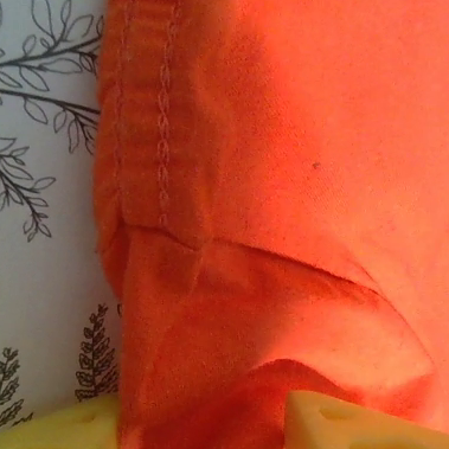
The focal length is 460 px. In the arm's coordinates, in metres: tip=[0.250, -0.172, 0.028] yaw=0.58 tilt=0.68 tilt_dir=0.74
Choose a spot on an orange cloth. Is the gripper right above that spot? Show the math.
Orange cloth: pixel (335, 160)
Going straight down, the gripper lands at: (210, 412)
Error right in the picture ≈ 0.048 m
Error up in the picture ≈ 0.044 m
Picture right, in the arm's axes = (cos(yaw), sin(yaw)) = (cos(0.58), sin(0.58)) = (0.836, 0.548)
Picture up, in the arm's axes = (-sin(yaw), cos(yaw)) = (-0.548, 0.836)
Move = error right × picture right + error up × picture up = 0.048 × (0.836, 0.548) + 0.044 × (-0.548, 0.836) = (0.016, 0.063) m
New position = tip + move = (0.250, -0.172) + (0.016, 0.063) = (0.266, -0.109) m
Length of the move = √(0.016² + 0.063²) = 0.065 m
Lined up (within 0.02 m)? 0.065 ≥ 0.02, so no
